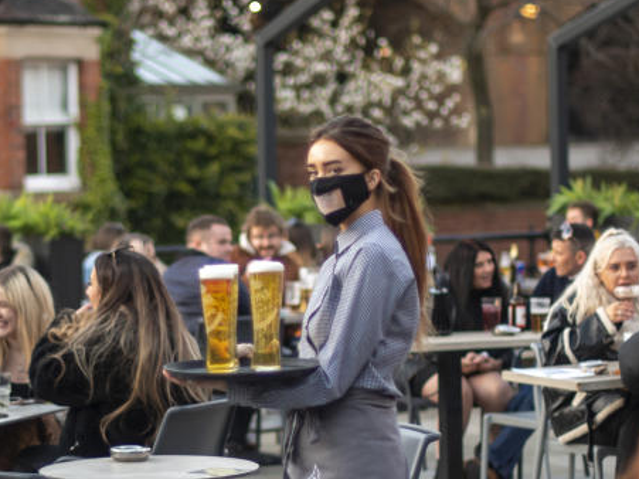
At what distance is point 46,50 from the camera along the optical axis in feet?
149

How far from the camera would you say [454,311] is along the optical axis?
18.1 metres

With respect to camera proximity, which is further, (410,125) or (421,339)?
(410,125)

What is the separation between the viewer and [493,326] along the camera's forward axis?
18.0 metres

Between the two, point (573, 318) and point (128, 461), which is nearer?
point (128, 461)

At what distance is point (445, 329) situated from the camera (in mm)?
17725

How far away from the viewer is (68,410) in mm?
12600

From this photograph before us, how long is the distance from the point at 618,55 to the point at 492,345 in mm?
45277

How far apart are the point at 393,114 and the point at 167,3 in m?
7.14

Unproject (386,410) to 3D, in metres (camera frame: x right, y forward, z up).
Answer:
(0.18, 8.55, -0.46)

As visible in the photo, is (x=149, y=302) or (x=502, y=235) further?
(x=502, y=235)

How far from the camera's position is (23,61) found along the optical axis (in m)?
45.8

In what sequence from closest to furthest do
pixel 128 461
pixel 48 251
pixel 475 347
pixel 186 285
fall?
pixel 128 461 < pixel 475 347 < pixel 186 285 < pixel 48 251

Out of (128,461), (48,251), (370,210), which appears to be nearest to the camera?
(370,210)

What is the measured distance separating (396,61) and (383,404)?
2020 inches

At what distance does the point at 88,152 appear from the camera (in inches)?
1837

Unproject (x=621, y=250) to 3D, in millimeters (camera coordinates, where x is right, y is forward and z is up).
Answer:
(1449, 15350, -51)

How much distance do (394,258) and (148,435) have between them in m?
3.82

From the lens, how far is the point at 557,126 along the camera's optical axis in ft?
114

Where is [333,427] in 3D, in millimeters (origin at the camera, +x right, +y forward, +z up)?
(37, 8433, -496)

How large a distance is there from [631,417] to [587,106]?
2076 inches

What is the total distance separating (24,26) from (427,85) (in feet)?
56.6

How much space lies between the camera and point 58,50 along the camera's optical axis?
45.6 meters
